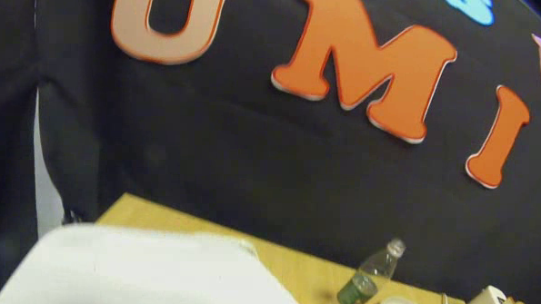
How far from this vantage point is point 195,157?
2.350ft

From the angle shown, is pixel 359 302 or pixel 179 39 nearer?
pixel 359 302

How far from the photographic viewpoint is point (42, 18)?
0.585m

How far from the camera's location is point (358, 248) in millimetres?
719

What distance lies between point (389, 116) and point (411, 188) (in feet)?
0.628

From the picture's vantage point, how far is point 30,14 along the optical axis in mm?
539

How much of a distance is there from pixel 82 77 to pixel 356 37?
732 mm

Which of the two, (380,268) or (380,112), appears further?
(380,112)

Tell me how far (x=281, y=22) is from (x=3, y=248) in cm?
117.7

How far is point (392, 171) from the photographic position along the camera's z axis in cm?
64.4

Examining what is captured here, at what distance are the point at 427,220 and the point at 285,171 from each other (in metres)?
0.400

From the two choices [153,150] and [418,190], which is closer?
[418,190]

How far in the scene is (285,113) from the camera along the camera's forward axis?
65.3cm

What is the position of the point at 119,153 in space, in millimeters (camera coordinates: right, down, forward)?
(-423, -8, 749)

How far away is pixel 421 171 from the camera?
24.50 inches

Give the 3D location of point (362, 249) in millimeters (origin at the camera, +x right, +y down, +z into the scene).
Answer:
(261, 272, 718)

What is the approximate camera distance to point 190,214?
0.768m

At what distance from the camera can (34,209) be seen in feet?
2.692

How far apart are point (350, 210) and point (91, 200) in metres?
0.856

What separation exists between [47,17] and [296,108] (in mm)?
755

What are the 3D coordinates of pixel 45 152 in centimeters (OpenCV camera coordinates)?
(-73.5, -4.1, 76.7)
